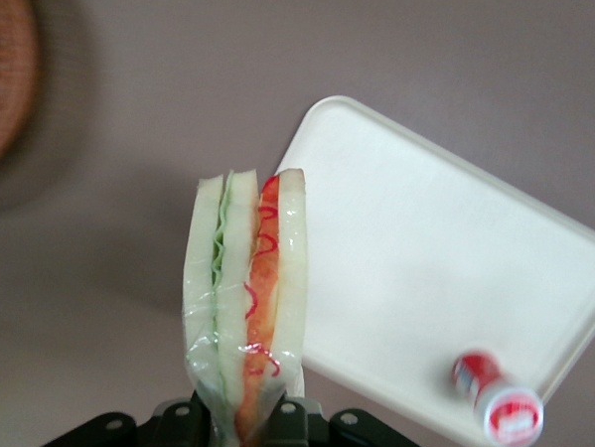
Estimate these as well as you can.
As for pixel (230, 160) and the sandwich near (245, 301), the farther away is pixel (230, 160).
Pixel (397, 122) lies at roughly 388 millimetres from the camera.
From the look of it, pixel (127, 298) is 417 millimetres from the camera.
From pixel (163, 377) to the sandwich near (245, 301) it is 368 millimetres.
The Euclidean distance from pixel (230, 160) to pixel (127, 298) measures 188 millimetres.
The z-distance from the camera to pixel (362, 230) is 405 millimetres.
The estimated depth of pixel (163, 377) from the camera is 427 millimetres.
Pixel (225, 28) lies at a distance from pixel (397, 122) of about 194 millimetres.
